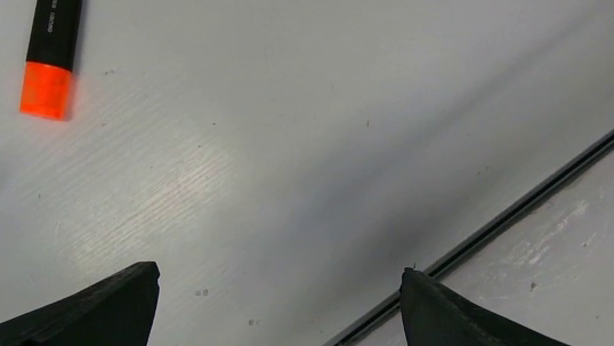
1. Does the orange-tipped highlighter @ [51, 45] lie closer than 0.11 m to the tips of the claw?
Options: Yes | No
No
